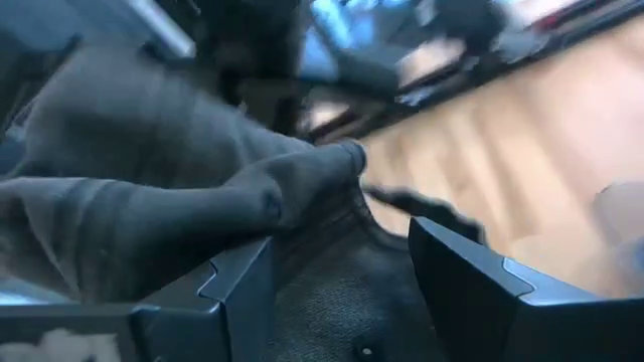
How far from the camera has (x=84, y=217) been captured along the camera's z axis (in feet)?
0.31

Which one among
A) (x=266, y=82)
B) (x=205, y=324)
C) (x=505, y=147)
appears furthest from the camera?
(x=505, y=147)

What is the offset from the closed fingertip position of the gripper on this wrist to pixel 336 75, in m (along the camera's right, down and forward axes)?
(-0.002, -0.078, 0.075)

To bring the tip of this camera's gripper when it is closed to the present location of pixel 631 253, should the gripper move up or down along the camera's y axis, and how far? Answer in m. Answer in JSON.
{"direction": "down", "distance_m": 0.055}

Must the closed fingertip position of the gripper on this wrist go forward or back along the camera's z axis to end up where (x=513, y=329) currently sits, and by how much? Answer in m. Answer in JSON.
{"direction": "back", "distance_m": 0.051}

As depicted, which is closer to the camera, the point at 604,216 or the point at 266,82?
the point at 266,82

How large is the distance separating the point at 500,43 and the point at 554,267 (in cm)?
35.3

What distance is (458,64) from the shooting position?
0.55 metres

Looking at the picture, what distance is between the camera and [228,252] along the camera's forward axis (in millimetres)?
78

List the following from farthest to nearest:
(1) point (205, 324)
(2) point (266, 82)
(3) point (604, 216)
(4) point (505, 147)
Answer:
(4) point (505, 147) → (3) point (604, 216) → (2) point (266, 82) → (1) point (205, 324)

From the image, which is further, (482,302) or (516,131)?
(516,131)

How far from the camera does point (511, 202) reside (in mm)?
423

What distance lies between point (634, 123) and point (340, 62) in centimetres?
43.4

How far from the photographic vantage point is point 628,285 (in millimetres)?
321

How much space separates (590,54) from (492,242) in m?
0.33

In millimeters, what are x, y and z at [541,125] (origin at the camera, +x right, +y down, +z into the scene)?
(314, -81, 460)

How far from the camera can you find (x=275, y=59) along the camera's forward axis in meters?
0.18

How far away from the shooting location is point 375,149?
0.61 m

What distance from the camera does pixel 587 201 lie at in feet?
1.24

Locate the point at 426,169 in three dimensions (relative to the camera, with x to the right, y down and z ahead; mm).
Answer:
(168, -20, 522)

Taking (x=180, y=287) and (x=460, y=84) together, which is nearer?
(x=180, y=287)

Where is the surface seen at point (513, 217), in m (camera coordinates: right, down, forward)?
(0.245, 0.045, 0.412)

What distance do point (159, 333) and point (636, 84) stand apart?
596mm

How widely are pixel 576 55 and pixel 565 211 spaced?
27.2 centimetres

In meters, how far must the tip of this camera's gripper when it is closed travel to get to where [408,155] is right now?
0.47

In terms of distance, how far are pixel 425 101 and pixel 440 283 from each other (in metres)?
0.55

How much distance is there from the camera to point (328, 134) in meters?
0.64
